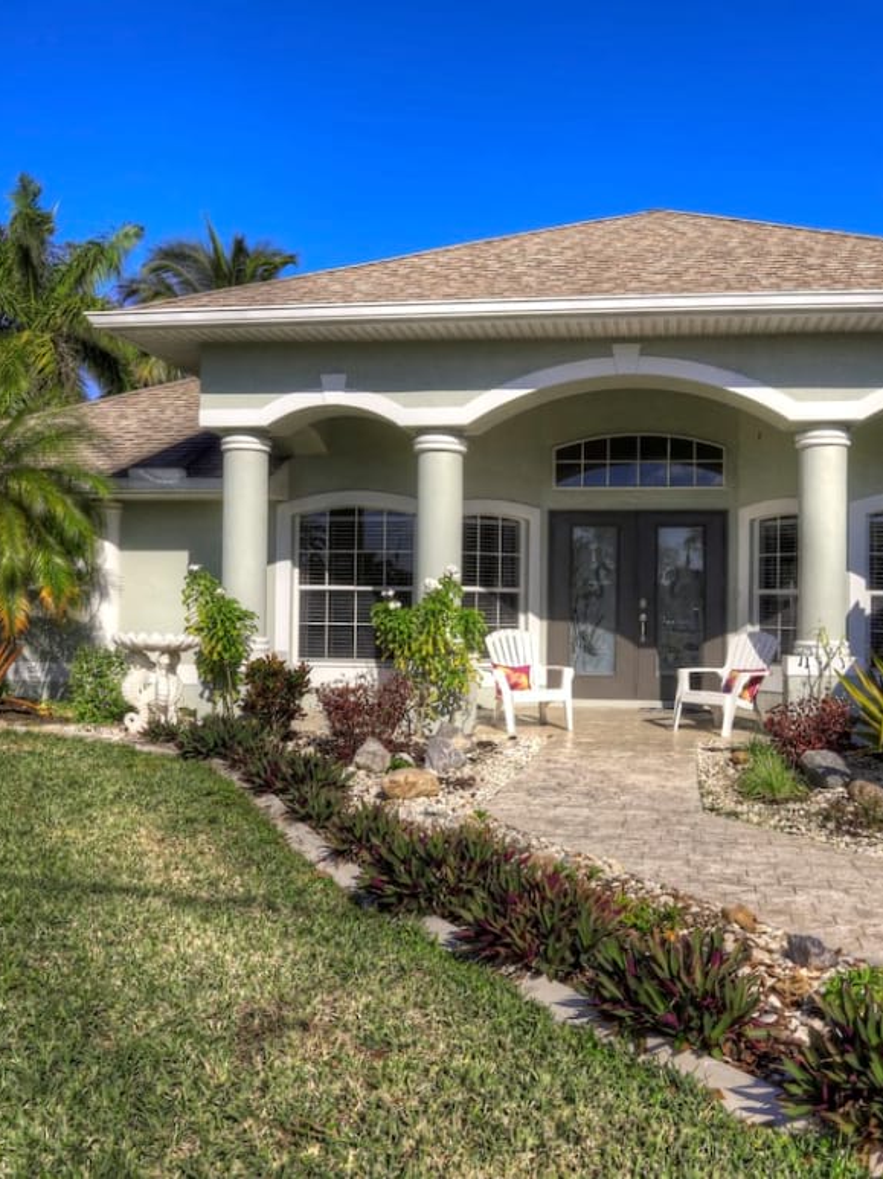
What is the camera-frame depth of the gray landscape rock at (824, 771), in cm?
719.5
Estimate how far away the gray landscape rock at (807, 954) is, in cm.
380.9
